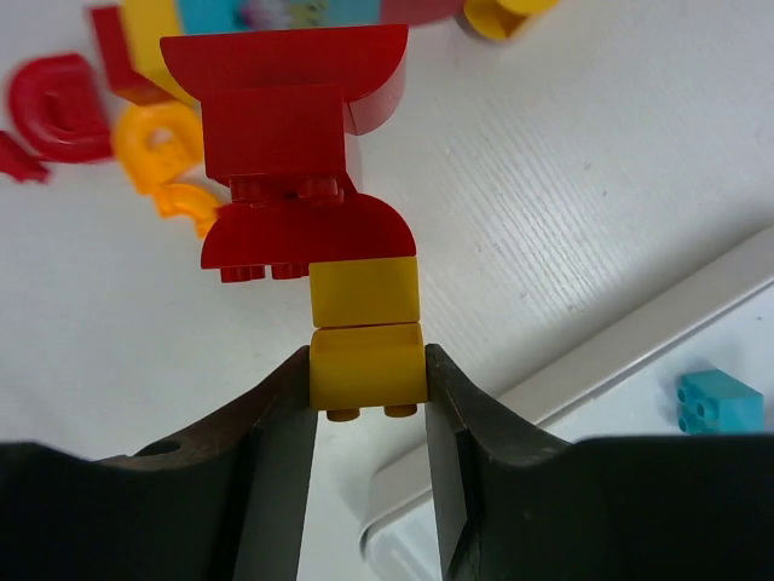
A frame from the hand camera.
Between the yellow brick near x=356, y=293 and the white tray, the one that lies farther from the camera is the white tray.
Measured across, the yellow brick near x=356, y=293 comes to 0.018m.
The maximum extent of the yellow brick near x=356, y=293 is roughly 0.031m.
